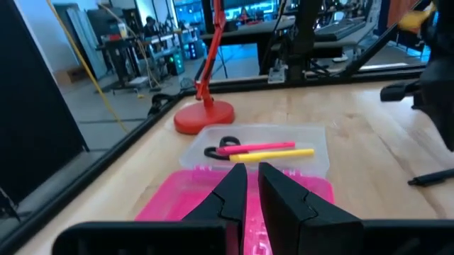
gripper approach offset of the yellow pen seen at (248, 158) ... 24 cm
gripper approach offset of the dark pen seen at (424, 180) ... 16 cm
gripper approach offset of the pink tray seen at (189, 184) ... 21 cm
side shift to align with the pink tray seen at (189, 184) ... 7 cm left
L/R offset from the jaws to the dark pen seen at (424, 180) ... 25 cm right
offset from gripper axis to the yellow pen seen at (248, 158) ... 2 cm right, then 12 cm down
